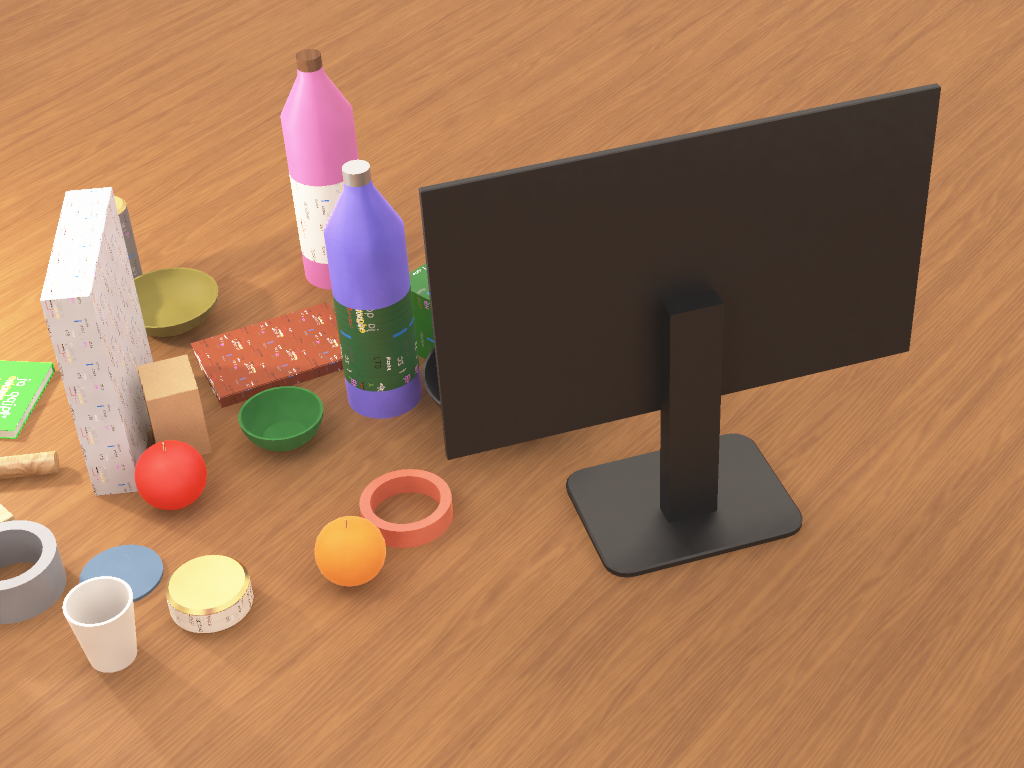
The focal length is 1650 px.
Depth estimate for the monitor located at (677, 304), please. The estimated depth of the monitor located at (677, 304) from the camera is 158cm.
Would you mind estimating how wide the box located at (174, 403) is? A grasp on the box located at (174, 403) requires a jaw opening of about 6cm.
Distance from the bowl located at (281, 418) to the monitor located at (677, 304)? The vector from the monitor located at (677, 304) to the bowl located at (281, 418) has a length of 55cm.
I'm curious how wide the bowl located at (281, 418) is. The real width of the bowl located at (281, 418) is roughly 9cm.
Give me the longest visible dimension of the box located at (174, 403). End to end, the box located at (174, 403) spans about 9cm.
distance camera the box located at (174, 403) Relative to the camera, the box located at (174, 403) sits at a depth of 182cm.
